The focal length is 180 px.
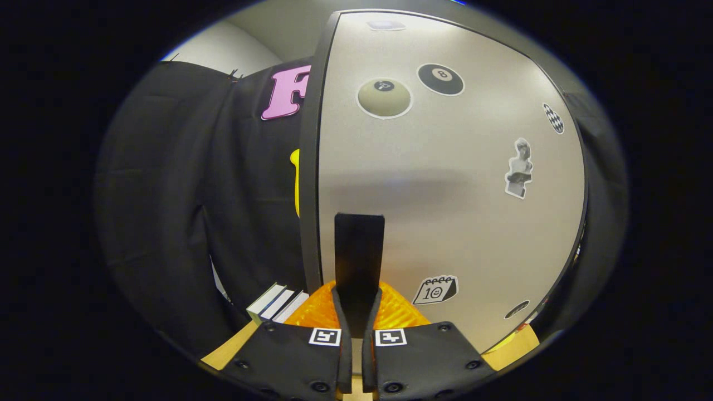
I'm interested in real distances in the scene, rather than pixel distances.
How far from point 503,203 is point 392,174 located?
106 mm

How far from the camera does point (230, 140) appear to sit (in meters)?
0.623

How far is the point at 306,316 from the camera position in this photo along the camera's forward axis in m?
0.082

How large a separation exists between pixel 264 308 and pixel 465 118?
0.549 meters

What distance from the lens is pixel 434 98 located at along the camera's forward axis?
11.9 cm

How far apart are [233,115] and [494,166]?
1.017 meters

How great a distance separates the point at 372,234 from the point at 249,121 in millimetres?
843

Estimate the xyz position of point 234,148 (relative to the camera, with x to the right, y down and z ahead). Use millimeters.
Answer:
(-564, -304, 630)

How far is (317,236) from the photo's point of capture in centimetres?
15.0

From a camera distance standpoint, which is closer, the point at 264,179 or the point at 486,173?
the point at 486,173

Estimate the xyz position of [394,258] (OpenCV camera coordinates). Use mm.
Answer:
(28, 49, 147)

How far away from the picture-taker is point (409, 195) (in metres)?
0.137

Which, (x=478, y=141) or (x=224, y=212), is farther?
(x=224, y=212)

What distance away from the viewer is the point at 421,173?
133mm

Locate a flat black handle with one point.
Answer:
(359,250)

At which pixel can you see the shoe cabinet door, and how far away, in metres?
(445, 184), 0.132 metres

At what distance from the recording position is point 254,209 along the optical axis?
64.0cm

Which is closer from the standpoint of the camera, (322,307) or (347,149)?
(322,307)

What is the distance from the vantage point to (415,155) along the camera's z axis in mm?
131
